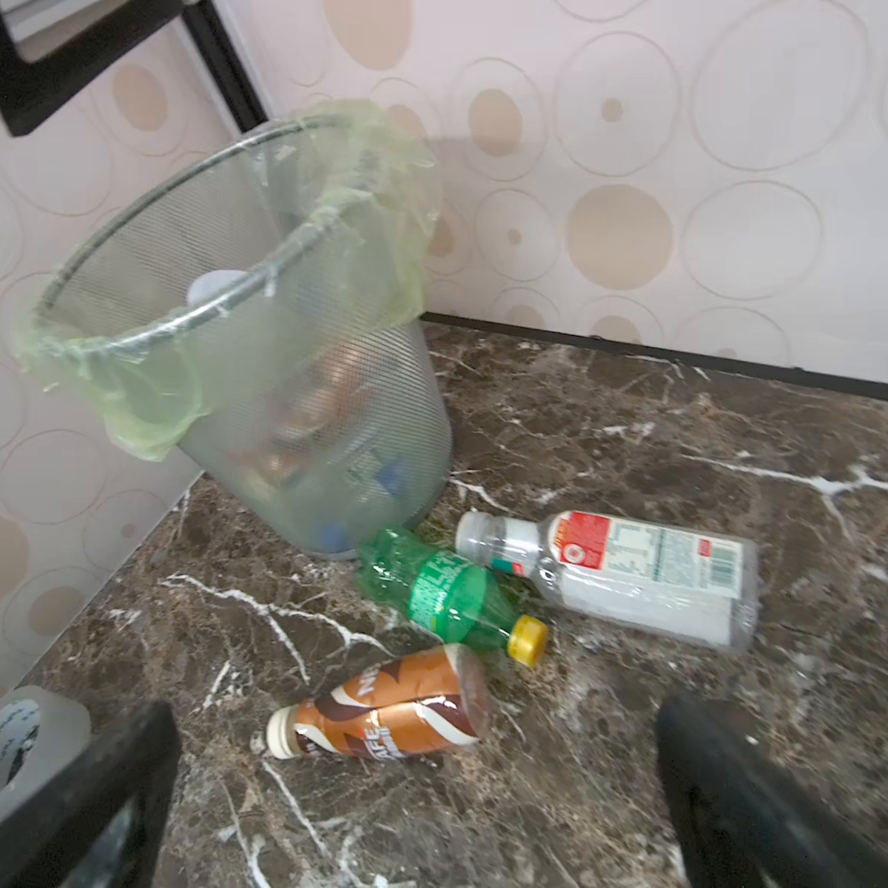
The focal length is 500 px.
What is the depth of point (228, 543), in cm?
54.7
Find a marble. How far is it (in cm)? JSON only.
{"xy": [861, 616], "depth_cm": 32.3}
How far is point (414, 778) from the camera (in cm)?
35.1
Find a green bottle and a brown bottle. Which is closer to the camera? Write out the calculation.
Green bottle: at (437, 593), depth: about 36.3 cm
Brown bottle: at (383, 714), depth: about 32.6 cm
Comparison: 32.6 < 36.3
Answer: brown bottle
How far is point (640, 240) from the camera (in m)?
0.480
